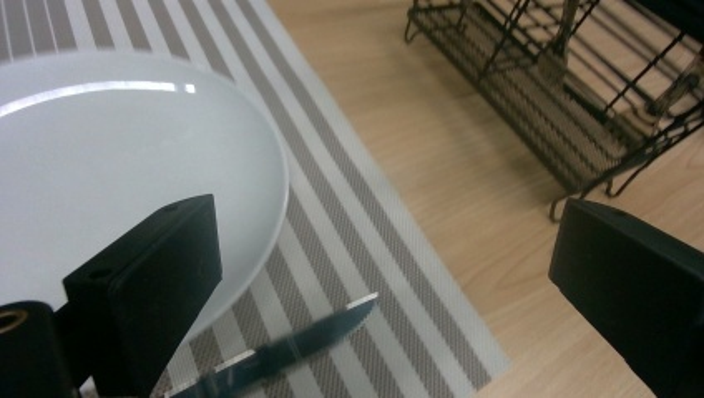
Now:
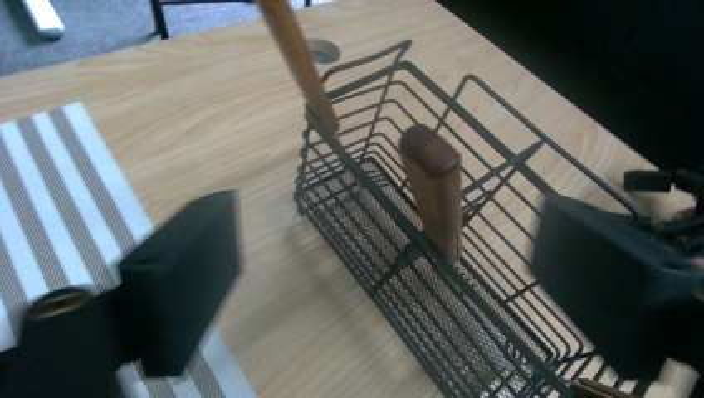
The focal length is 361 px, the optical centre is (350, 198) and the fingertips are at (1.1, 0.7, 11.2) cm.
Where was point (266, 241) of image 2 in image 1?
[375, 54]
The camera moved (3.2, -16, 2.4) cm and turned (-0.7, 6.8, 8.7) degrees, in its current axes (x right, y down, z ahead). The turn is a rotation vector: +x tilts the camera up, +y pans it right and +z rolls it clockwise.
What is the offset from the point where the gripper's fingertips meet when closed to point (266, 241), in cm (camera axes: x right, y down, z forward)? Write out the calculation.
Same point in image 1: (375, 54)
Lens distortion: small
With the camera's turn undone = (375, 54) rotated by (0.7, -6.8, -8.7) degrees = (310, 50)
Shift in y = 50 − 241 = -191 px
Pixels from centre = 50 − 198 = -148 px
Depth = (focal length × move down − pixels from centre × move ahead) / shift = (361 × (-16) − (-148) × 2.4) / (-191) = (-5776 − (-355.2)) / (-191) = -5420.8 / (-191) = 28.4 cm
Right of the camera = (x − centre x) × depth / focal length = (266 − 350) × 28.4 / 361 = -6.6 cm
Down from the camera = (y − centre y) × depth / focal length = (241 − 198) × 28.4 / 361 = 3.4 cm
From the fingertips = (right, down, depth) − fingertips = (-6.6, 3.4, 28.4) − (1.1, 0.7, 11.2) = (-7.7, 2.7, 17.2) cm
If I closed now, would that point be between the fingertips? no
